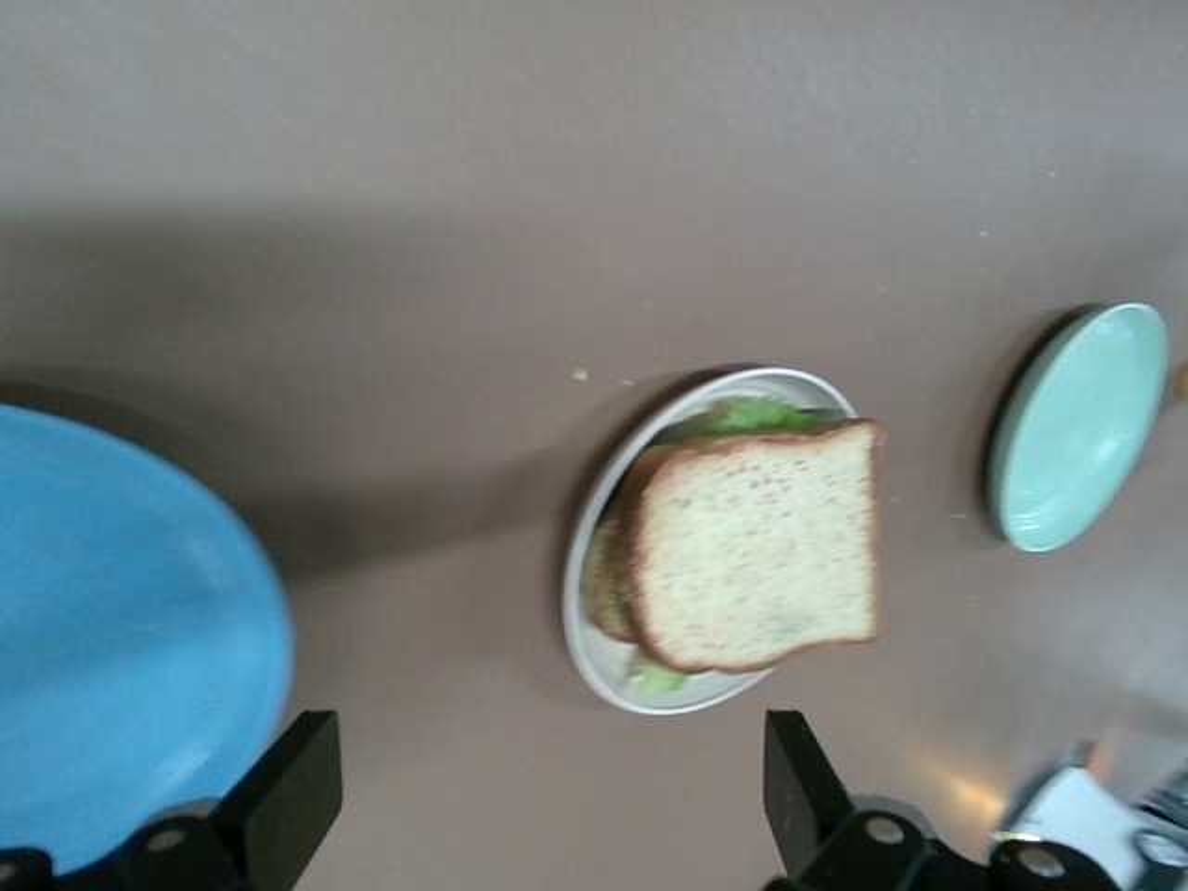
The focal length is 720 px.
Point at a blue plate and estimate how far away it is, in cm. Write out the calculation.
Location: (1083, 407)
Edge pixels: (1015, 543), (1136, 302)
Size in the image = √((1136 - 1015)² + (543 - 302)²) = 270 px
True size ≈ 19.8 cm
Depth = focal length × true size / size in the image = 720 × 19.8 / 270 = 52.8 cm
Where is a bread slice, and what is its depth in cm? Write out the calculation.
Location: (748, 528)
Edge pixels: (749, 434), (761, 666)
Size in the image = √((761 - 749)² + (666 - 434)²) = 232 px
True size ≈ 11.4 cm
Depth = focal length × true size / size in the image = 720 × 11.4 / 232 = 35.4 cm
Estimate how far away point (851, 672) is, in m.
0.53
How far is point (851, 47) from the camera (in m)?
0.34
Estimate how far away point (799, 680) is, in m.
0.50
